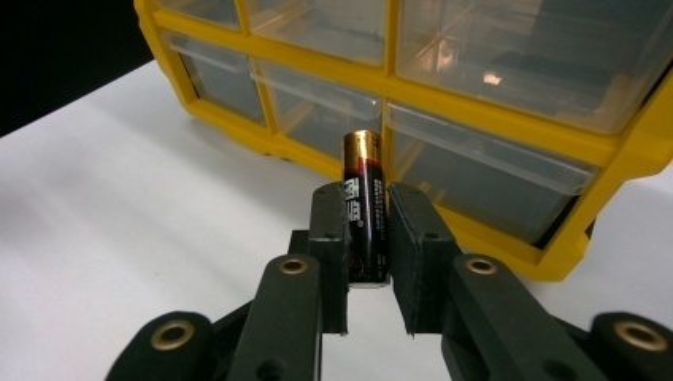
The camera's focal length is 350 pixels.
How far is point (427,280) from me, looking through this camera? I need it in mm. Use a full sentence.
The camera sees point (427,280) at a depth of 70 mm.

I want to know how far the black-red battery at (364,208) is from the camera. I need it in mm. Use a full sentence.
The distance from the camera to the black-red battery at (364,208) comes out to 90 mm.

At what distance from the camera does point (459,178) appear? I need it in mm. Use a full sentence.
Along the camera's viewing axis, point (459,178) is 231 mm out.

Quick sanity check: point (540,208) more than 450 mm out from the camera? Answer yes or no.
no

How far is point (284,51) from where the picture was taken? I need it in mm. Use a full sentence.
The camera depth at point (284,51) is 242 mm.

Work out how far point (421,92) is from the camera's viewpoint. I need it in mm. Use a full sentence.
The range from the camera to point (421,92) is 196 mm.

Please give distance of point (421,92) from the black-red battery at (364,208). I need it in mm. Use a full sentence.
distance from point (421,92) to the black-red battery at (364,208) is roughly 129 mm

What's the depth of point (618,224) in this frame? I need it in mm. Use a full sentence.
Point (618,224) appears at a camera distance of 264 mm.

